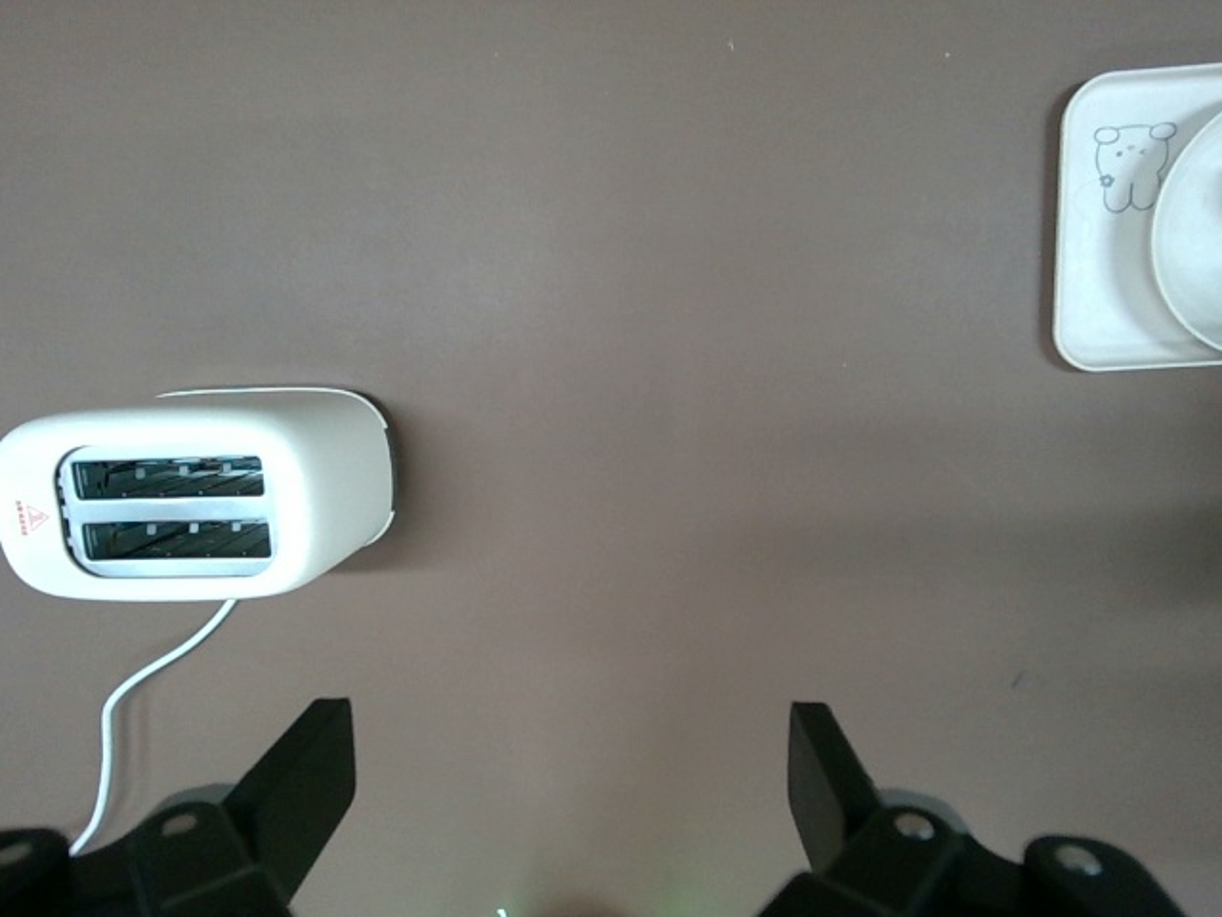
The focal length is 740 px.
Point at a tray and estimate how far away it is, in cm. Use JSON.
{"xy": [1114, 323], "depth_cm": 58.3}
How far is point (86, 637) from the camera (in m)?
0.674
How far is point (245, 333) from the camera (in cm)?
62.2
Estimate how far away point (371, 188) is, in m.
0.598
